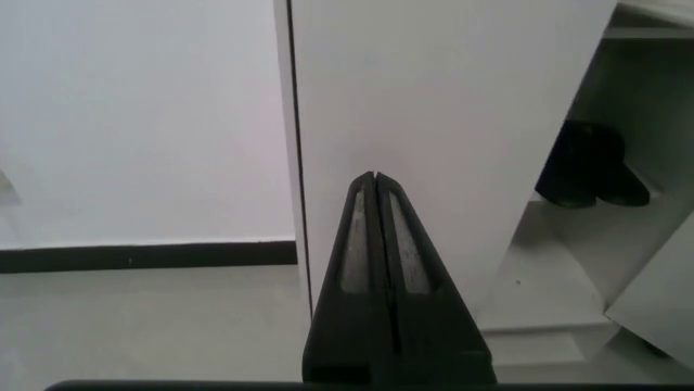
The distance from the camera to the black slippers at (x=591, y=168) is 50 cm.
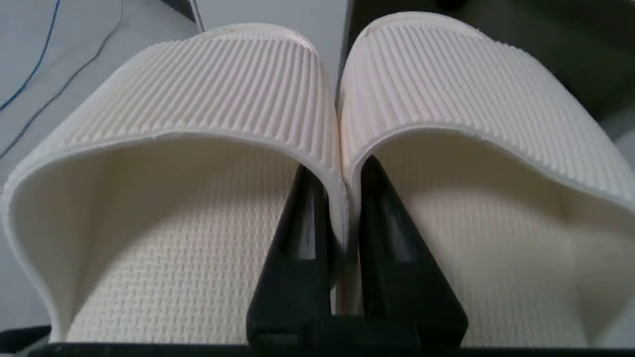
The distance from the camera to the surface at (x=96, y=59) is 101 cm.
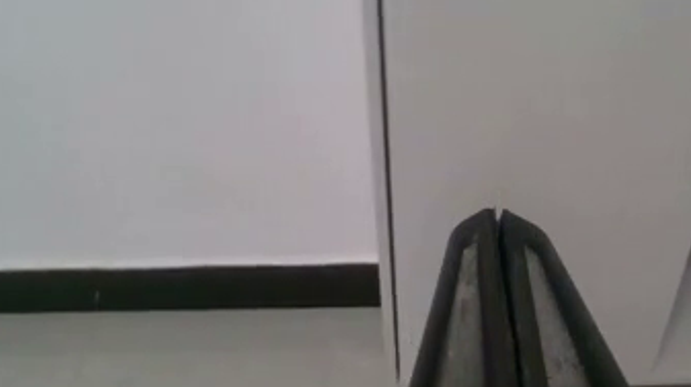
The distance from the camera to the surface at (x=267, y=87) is 79 cm.
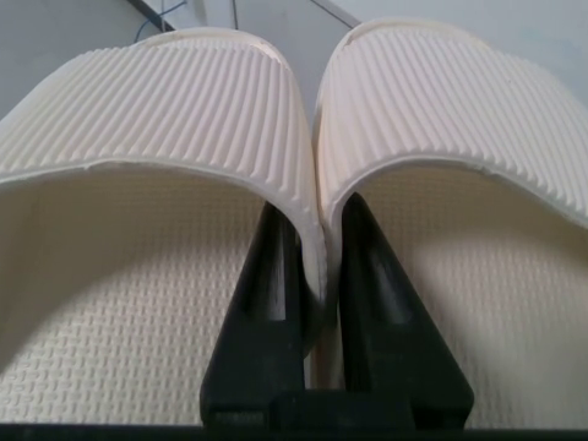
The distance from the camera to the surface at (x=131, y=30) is 150 cm.
